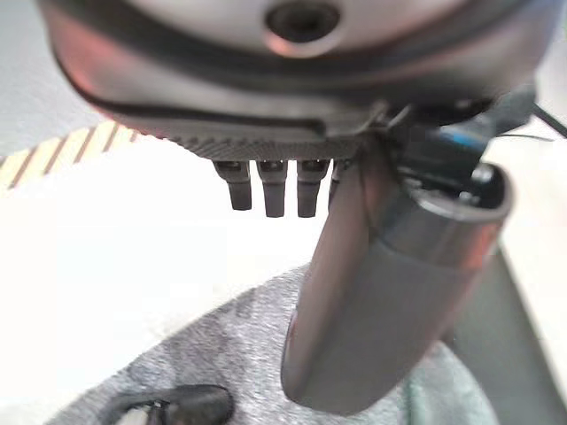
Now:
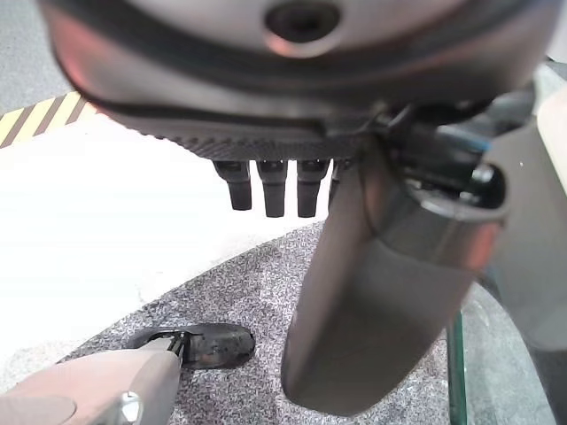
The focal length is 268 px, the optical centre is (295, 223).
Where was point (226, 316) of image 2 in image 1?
[204, 376]
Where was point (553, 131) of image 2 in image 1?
hidden
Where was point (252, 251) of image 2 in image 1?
[230, 302]
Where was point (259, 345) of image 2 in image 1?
[238, 406]
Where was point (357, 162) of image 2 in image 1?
on the gripper
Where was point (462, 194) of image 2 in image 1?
on the gripper
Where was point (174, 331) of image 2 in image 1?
[149, 400]
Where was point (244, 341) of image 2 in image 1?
[222, 403]
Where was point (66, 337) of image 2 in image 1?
[39, 407]
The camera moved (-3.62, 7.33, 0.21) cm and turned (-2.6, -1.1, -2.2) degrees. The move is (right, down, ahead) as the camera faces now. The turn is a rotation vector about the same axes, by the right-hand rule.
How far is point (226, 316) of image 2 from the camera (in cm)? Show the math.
Match in image 1: (204, 376)
Lens distortion: small
Without the rotation = (204, 376) rotated by (2.6, 1.1, 2.2) degrees = (206, 356)
Shift in y = 356 - 316 = 40 px
Pixels from centre = 356 - 223 = 133 px
Depth = (focal length * move down - pixels from centre * move ahead) / shift = (268 * 7.33 - 133 * 0.21) / 40 = (1964.44 - 27.93) / 40 = 1936.51 / 40 = 48.4 cm
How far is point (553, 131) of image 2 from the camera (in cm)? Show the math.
Match in image 1: hidden, so can't triangulate
Depth by eye ~ 24.1 cm
